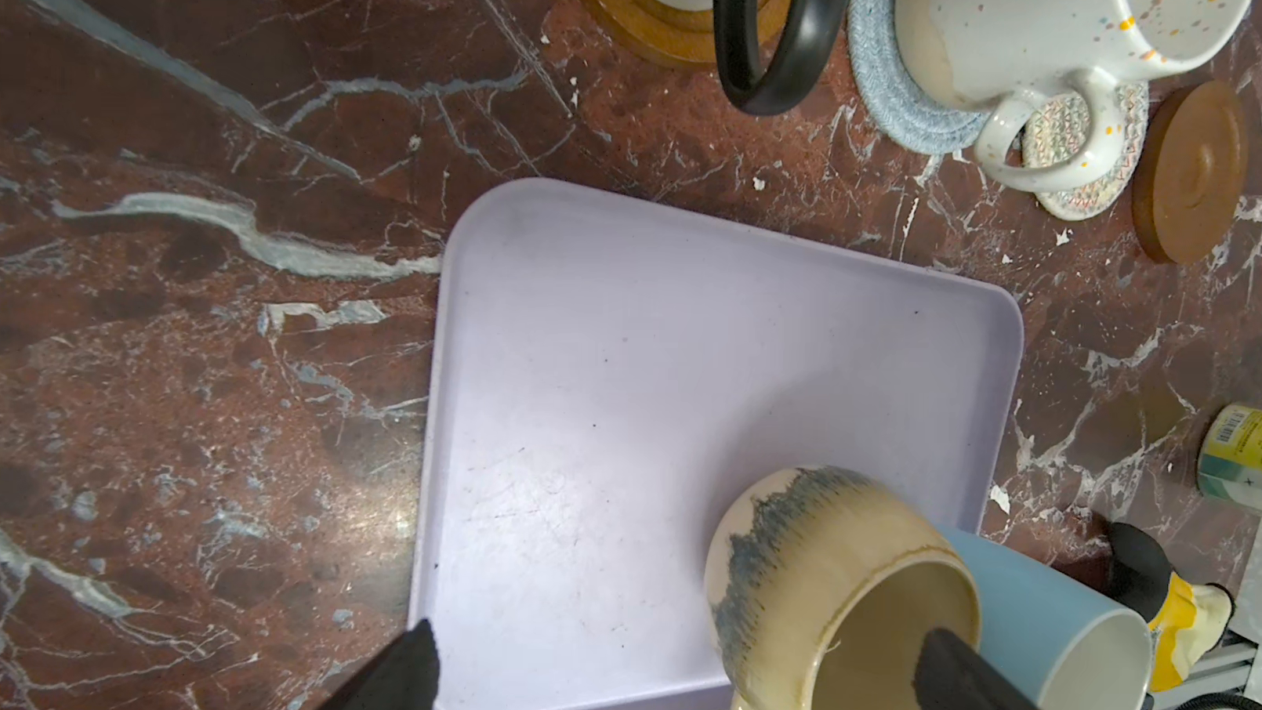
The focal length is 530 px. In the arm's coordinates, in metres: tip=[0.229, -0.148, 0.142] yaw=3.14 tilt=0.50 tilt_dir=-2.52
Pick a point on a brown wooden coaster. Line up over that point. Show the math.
Brown wooden coaster: at (625, 13)
Spot straight below the gripper: (537, 436)
Error right in the picture ~ 0.036 m
Error up in the picture ~ 0.147 m
Picture right, in the arm's axes = (cos(yaw), sin(yaw)) = (cos(3.14), sin(3.14)) = (-1.000, 0.002)
Picture up, in the arm's axes = (-sin(yaw), cos(yaw)) = (-0.002, -1.000)
Move = error right * picture right + error up * picture up = 0.036 * (-1.000, 0.002) + 0.147 * (-0.002, -1.000) = (-0.036, -0.147) m
New position = tip + move = (0.229, -0.148) + (-0.036, -0.147) = (0.193, -0.295) m
Distance to move = sqrt((-0.036)**2 + (-0.147)**2) = 0.151 m
Lined up already (within 0.02 m)? 0.151 >= 0.02, so no
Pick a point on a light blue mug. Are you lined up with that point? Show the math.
Light blue mug: at (1067, 606)
Spot straight below the gripper: (537, 436)
Error right in the picture ~ 0.196 m
Error up in the picture ~ -0.068 m
Picture right, in the arm's axes = (cos(yaw), sin(yaw)) = (cos(3.14), sin(3.14)) = (-1.000, 0.002)
Picture up, in the arm's axes = (-sin(yaw), cos(yaw)) = (-0.002, -1.000)
Move = error right * picture right + error up * picture up = 0.196 * (-1.000, 0.002) + (-0.068) * (-0.002, -1.000) = (-0.196, 0.068) m
New position = tip + move = (0.229, -0.148) + (-0.196, 0.068) = (0.033, -0.080) m
Distance to move = sqrt((-0.196)**2 + 0.068**2) = 0.207 m
Lined up (within 0.02 m)? 0.207 >= 0.02, so no
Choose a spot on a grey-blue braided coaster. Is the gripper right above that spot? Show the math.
Grey-blue braided coaster: at (894, 95)
Spot straight below the gripper: (537, 436)
Error right in the picture ~ 0.171 m
Error up in the picture ~ 0.136 m
Picture right, in the arm's axes = (cos(yaw), sin(yaw)) = (cos(3.14), sin(3.14)) = (-1.000, 0.002)
Picture up, in the arm's axes = (-sin(yaw), cos(yaw)) = (-0.002, -1.000)
Move = error right * picture right + error up * picture up = 0.171 * (-1.000, 0.002) + 0.136 * (-0.002, -1.000) = (-0.171, -0.136) m
New position = tip + move = (0.229, -0.148) + (-0.171, -0.136) = (0.058, -0.284) m
Distance to move = sqrt((-0.171)**2 + (-0.136)**2) = 0.218 m
Lined up (within 0.02 m)? 0.218 >= 0.02, so no
